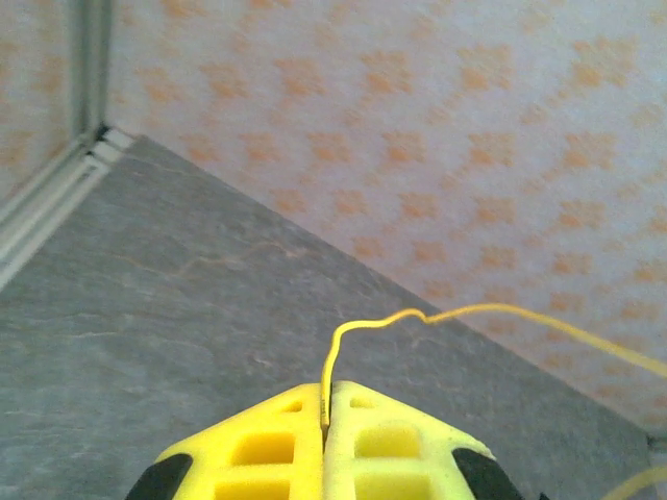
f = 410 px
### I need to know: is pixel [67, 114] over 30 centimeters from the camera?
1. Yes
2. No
1.

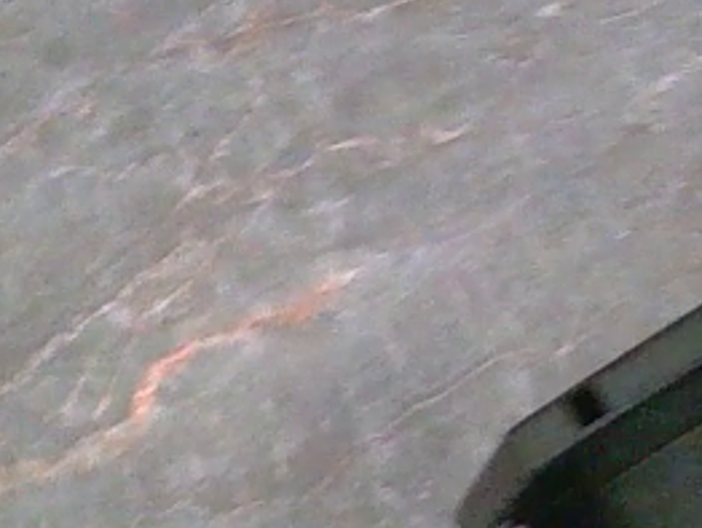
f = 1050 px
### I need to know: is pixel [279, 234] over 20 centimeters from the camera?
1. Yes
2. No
1.

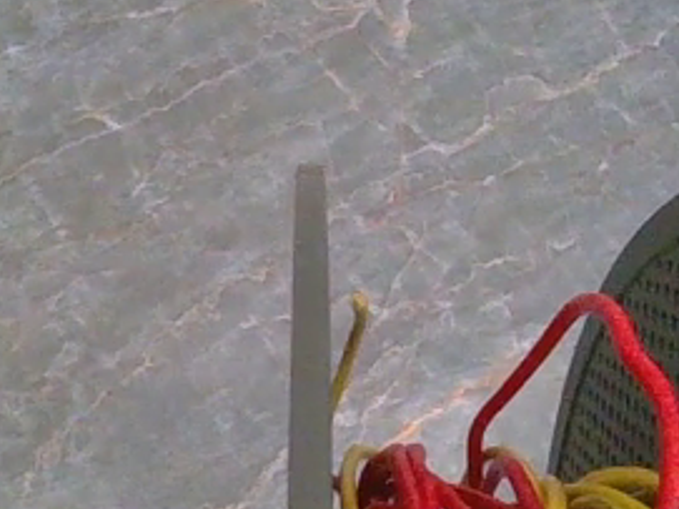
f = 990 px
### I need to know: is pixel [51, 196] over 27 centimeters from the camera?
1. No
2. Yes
2.

